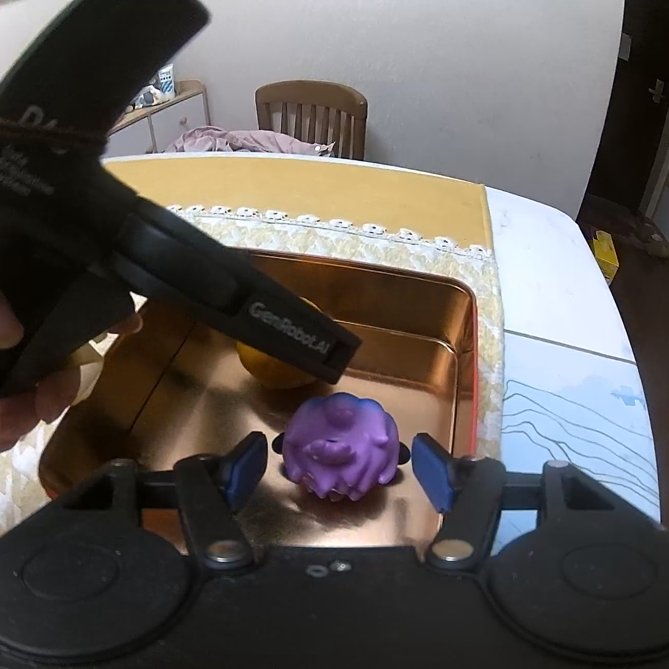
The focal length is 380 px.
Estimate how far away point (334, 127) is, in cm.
99.3
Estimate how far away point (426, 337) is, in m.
0.251
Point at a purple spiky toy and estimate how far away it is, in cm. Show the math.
Pixel: (339, 442)
Edges: (283, 460), (397, 435)
Span in pixels = √((397 − 283)² + (460 − 435)²) = 117 px
True span ≈ 4.6 cm
Distance from the camera = focal length × true span / span in pixels = 380 × 4.6 / 117 = 14.9 cm
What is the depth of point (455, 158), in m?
1.052
